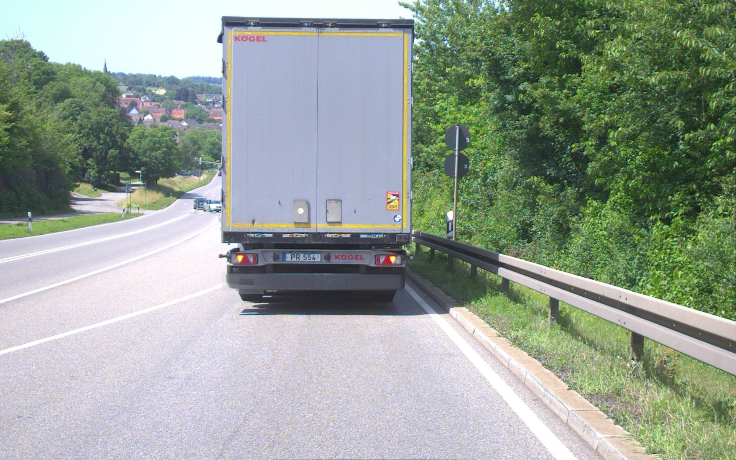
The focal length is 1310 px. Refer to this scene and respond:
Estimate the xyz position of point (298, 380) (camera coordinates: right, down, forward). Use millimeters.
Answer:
(-579, 1326, 11311)

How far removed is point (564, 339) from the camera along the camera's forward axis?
13211 millimetres

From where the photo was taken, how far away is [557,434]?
872 centimetres

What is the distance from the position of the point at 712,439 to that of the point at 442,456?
5.28ft

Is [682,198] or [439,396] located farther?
[682,198]

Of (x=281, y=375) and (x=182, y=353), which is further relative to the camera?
(x=182, y=353)

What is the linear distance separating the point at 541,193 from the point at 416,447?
905 inches

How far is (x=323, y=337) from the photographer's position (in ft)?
48.7

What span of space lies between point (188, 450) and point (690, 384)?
4.61 metres

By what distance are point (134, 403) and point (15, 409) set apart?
0.88 metres

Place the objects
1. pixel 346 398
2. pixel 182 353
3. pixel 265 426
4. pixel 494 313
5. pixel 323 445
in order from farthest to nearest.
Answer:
pixel 494 313
pixel 182 353
pixel 346 398
pixel 265 426
pixel 323 445

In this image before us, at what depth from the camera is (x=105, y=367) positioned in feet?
39.3

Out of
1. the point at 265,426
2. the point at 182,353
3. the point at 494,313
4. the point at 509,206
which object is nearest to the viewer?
the point at 265,426

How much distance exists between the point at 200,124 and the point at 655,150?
722 centimetres

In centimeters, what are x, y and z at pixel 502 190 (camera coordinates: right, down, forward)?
(382, -96, 3652)

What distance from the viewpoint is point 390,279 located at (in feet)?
57.3

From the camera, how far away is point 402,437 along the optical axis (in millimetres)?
8527

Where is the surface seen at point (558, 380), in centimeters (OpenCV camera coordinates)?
(157, 125, 1067)

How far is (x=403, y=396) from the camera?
1038cm

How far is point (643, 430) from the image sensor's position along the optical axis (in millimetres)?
8116

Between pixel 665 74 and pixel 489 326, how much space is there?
6025 millimetres

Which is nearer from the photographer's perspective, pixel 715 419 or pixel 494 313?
pixel 715 419

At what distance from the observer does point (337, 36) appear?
17.3 m
